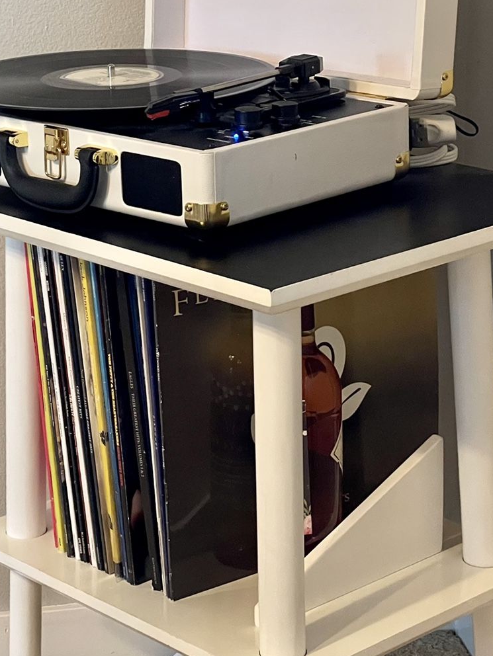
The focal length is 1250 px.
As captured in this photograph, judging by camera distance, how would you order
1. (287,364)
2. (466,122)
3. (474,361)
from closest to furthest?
(287,364) < (474,361) < (466,122)

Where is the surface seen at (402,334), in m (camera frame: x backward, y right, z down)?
(-1.16, 0.15, 0.01)

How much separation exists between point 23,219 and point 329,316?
0.28 metres

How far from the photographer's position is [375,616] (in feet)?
3.48

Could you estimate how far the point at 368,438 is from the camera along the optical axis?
3.77 feet

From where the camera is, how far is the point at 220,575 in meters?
1.13

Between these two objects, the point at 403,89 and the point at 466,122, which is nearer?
the point at 403,89

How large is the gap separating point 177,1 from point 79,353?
1.29ft

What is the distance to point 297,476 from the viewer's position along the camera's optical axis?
94 cm

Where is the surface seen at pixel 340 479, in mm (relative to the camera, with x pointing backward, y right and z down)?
(-1134, 85, 137)

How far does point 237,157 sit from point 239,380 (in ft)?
0.81

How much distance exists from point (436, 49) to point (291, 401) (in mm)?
379

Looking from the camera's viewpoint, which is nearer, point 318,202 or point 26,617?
point 318,202

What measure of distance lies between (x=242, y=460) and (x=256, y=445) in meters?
0.17

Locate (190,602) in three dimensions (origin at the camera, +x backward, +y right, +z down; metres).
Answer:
(-1.10, -0.05, 0.24)

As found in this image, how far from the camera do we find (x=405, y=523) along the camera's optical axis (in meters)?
1.12

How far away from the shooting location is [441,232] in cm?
97

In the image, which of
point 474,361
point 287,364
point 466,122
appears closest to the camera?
point 287,364

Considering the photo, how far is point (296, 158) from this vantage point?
0.96 m

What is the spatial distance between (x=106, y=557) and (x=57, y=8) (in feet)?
1.89

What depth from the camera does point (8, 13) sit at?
1.31 m

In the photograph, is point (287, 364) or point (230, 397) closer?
point (287, 364)

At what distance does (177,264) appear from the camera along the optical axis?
90cm
